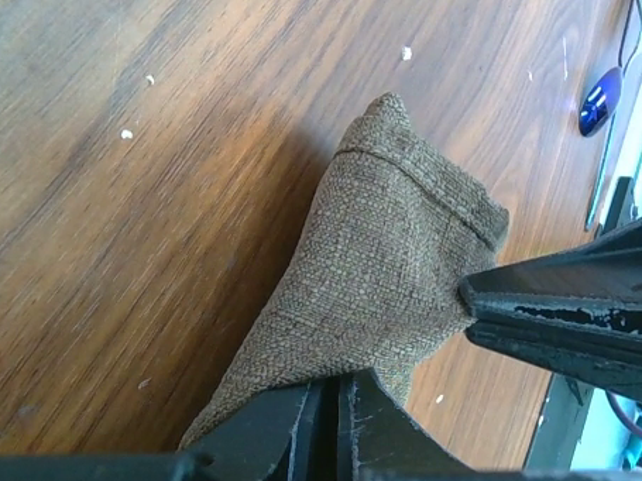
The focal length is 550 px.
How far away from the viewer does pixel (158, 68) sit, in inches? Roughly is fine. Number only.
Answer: 4
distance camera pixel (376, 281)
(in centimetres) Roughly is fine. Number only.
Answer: 11
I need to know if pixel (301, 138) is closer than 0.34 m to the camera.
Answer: Yes.
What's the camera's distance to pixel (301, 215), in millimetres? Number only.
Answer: 148
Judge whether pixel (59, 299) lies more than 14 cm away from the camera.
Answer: No.
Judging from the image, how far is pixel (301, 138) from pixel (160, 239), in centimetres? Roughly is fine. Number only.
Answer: 5
